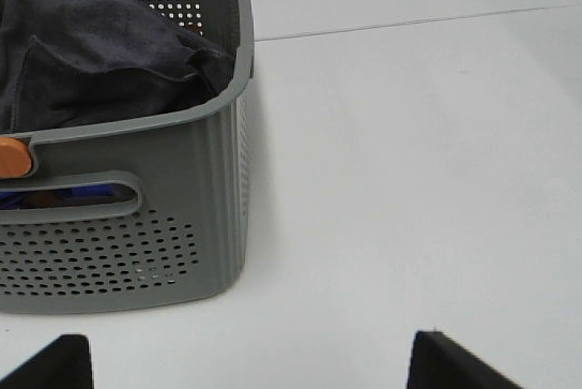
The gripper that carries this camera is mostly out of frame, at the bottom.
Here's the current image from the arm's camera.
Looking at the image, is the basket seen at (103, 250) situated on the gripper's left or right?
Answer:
Left.
